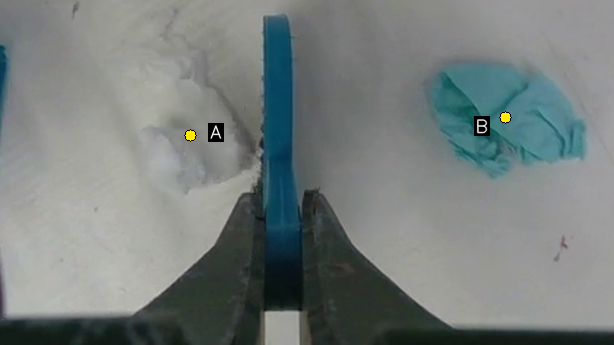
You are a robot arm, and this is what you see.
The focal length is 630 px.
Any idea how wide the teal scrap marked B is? roughly 5.2 centimetres
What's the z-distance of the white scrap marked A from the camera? Close to 27.2 centimetres.
